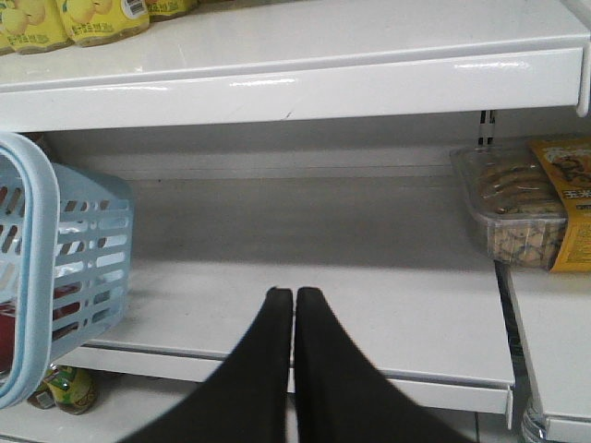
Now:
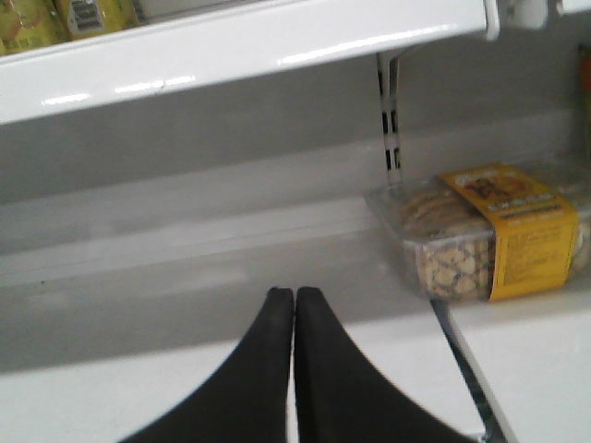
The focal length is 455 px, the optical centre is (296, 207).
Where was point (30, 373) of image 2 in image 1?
[157, 261]
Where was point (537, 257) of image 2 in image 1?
out of view
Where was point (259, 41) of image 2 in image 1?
[376, 84]
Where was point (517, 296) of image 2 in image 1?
[577, 271]
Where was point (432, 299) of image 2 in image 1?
[496, 260]
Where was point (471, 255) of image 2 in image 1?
[541, 232]
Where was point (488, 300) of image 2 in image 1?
[548, 270]
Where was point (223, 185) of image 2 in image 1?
[319, 120]
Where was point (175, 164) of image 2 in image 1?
hidden
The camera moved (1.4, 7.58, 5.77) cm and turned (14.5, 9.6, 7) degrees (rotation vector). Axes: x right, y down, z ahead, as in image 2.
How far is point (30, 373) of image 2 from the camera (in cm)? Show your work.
Match in image 1: (157, 261)
Lens distortion: small
Corrected for the turn = (157, 261) rotated by (-14.5, -9.6, -7) degrees = (71, 418)
Shift in y = 418 − 373 = 45 px
Pixels from centre = 418 − 207 = 211 px
Depth = (focal length × move down − pixels from centre × move ahead) ÷ shift = (455 × 7.58 − 211 × 5.77) ÷ 45 = (3448.9 − 1217.47) ÷ 45 = 2231.43 ÷ 45 = 49.6 cm
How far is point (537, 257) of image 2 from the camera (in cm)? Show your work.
Match in image 1: out of view, so can't triangulate
Depth by eye ≈ 41.5 cm
